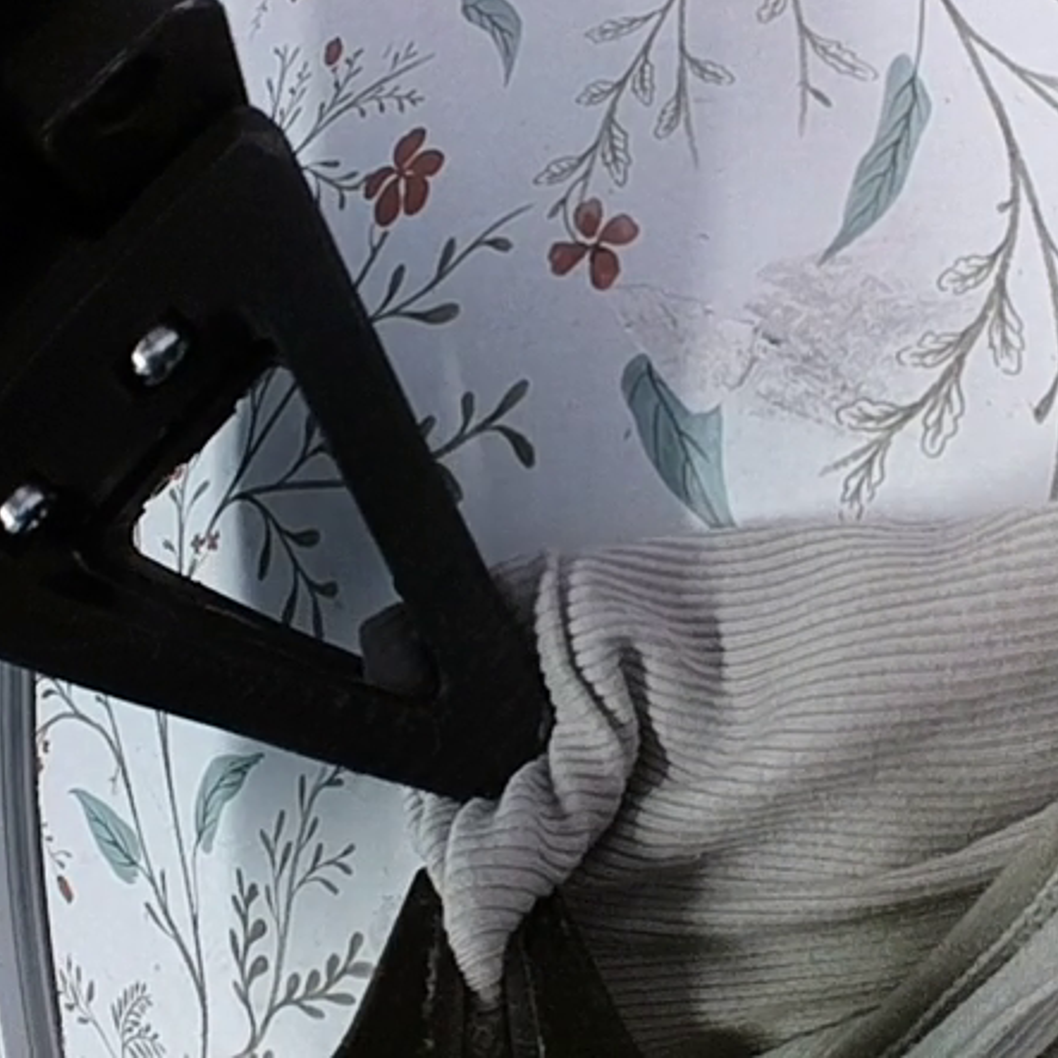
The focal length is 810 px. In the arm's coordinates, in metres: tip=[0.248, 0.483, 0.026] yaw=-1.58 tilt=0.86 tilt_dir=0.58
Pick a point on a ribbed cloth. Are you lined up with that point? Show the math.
Ribbed cloth: at (849, 796)
Going straight down, the gripper lands at: (546, 868)
Offset right in the image ≈ 0.043 m
Offset up in the image ≈ 0.011 m
Image right, in the arm's axes = (cos(yaw), sin(yaw)) = (cos(-1.58), sin(-1.58)) = (-0.009, -1.000)
Image up, in the arm's axes = (-sin(yaw), cos(yaw)) = (1.000, -0.009)
Move = offset right × image right + offset up × image up = 0.043 × (-0.009, -1.000) + 0.011 × (1.000, -0.009) = (0.011, -0.043) m
New position = tip + move = (0.248, 0.483) + (0.011, -0.043) = (0.259, 0.440) m
Length of the move = √(0.011² + (-0.043)²) = 0.044 m
Lined up (within 0.02 m)? 0.044 ≥ 0.02, so no
